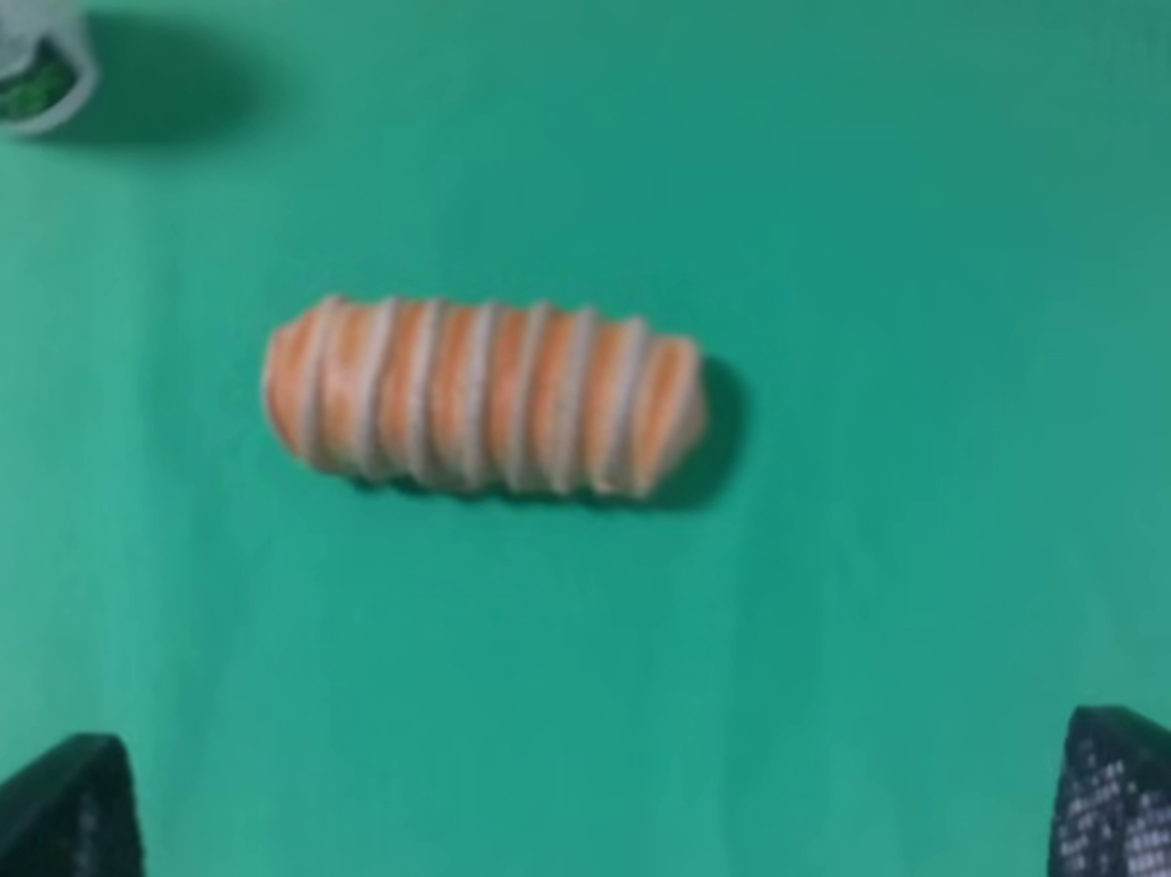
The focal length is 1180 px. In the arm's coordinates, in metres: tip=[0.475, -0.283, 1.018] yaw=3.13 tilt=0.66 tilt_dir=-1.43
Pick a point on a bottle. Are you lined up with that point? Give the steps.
Bottle: pixel (4, 59)
Going straight down, the gripper lands at: (649, 792)
Offset right in the image ≈ -0.222 m
Offset up in the image ≈ 0.254 m
Image right, in the arm's axes = (cos(yaw), sin(yaw)) = (cos(3.13), sin(3.13)) = (-1.000, 0.012)
Image up, in the arm's axes = (-sin(yaw), cos(yaw)) = (-0.012, -1.000)
Move = offset right * image right + offset up * image up = -0.222 * (-1.000, 0.012) + 0.254 * (-0.012, -1.000) = (0.219, -0.257) m
New position = tip + move = (0.475, -0.283) + (0.219, -0.257) = (0.694, -0.540) m
Length of the move = sqrt(0.219^2 + (-0.257)^2) = 0.338 m
Lined up (within 0.02 m)? 0.338 >= 0.02, so no
